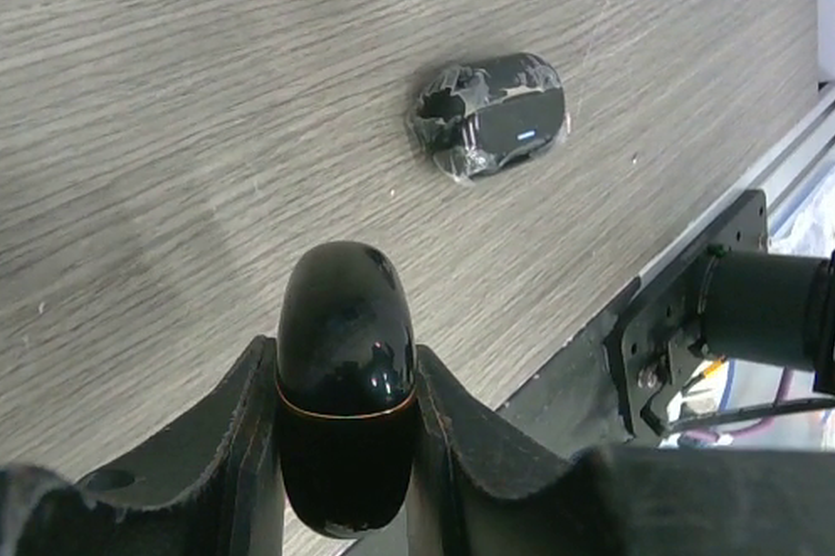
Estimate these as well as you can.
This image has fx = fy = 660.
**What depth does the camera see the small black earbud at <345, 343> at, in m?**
0.104

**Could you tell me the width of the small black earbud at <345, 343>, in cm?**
2.2

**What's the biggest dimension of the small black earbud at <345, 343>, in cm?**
5.2

